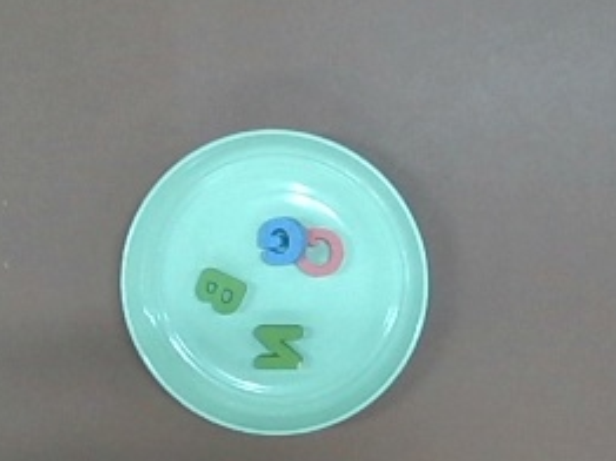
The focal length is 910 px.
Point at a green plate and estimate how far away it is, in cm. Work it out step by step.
Position in the image: (273, 274)
Opposite edges: (166, 174), (383, 390)
Apparent size = √((383 - 166)² + (390 - 174)²) = 306 px
Real size ≈ 19.7 cm
Depth = focal length · real size / apparent size = 910 · 19.7 / 306 = 58.6 cm
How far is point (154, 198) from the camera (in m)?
0.578
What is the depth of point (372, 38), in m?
0.589
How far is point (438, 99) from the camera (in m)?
0.594
